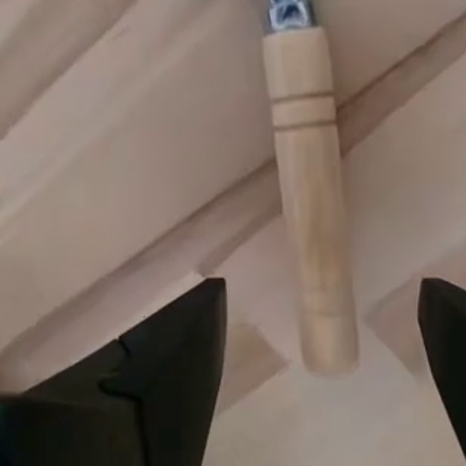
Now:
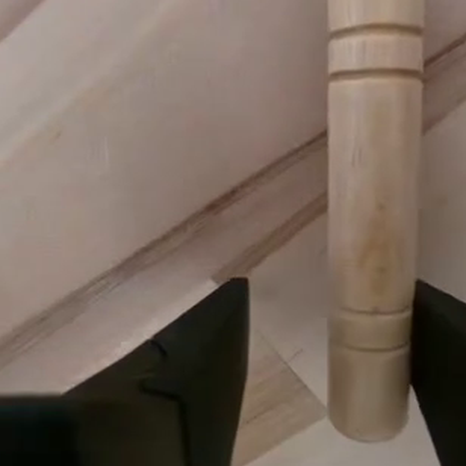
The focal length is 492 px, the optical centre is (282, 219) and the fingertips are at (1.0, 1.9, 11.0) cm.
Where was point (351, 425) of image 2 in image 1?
[317, 367]
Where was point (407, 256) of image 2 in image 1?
[340, 249]
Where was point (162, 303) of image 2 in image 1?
[159, 289]
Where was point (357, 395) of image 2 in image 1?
[318, 345]
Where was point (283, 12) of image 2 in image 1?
[238, 78]
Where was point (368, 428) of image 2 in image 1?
[330, 368]
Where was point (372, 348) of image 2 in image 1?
[325, 313]
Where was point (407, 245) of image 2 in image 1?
[339, 242]
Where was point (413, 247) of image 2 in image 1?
[344, 242]
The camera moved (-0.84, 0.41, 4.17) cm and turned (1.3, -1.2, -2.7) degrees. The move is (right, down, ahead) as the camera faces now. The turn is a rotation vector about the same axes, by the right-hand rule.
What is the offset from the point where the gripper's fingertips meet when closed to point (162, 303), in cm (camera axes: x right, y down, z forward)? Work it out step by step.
In image 1: (159, 289)
Lens distortion: small, but the point shifts too little to triangulate reliably
Depth by eye ≈ 11.8 cm
Right of the camera = (x − centre x) × depth / focal length = (162 − 282) × 11.8 / 492 = -2.9 cm
Down from the camera = (y − centre y) × depth / focal length = (303 − 219) × 11.8 / 492 = 2.0 cm
Offset = (right, down, depth) − fingertips = (-2.9, 2.0, 11.8) − (1.0, 1.9, 11.0) = (-3.9, 0.1, 0.8) cm
If I closed now, would that point be between the fingertips? maybe
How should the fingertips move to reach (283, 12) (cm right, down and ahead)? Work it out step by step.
In image 1: (238, 78)
Lens distortion: small
With the camera's turn undone = (238, 78) rotated by (-1.3, 1.2, 2.7) degrees = (255, 89)
Shift in y = 89 − 12 = 77 px
Pixels from centre = 89 − 219 = -130 px
Depth = (focal length × move down − pixels from centre × move ahead) / shift = (492 × 0.41 − (-130) × 4.17) / 77 = (201.72 − (-542.1)) / 77 = 743.82 / 77 = 9.7 cm
Right of the camera = (x − centre x) × depth / focal length = (283 − 282) × 9.7 / 492 = 0.0 cm
Down from the camera = (y − centre y) × depth / focal length = (12 − 219) × 9.7 / 492 = -4.1 cm
Offset = (right, down, depth) − fingertips = (0.0, -4.1, 9.7) − (1.0, 1.9, 11.0) = (-1.0, -6.0, -1.3) cm
If I closed now, would that point be between the fingertips? no
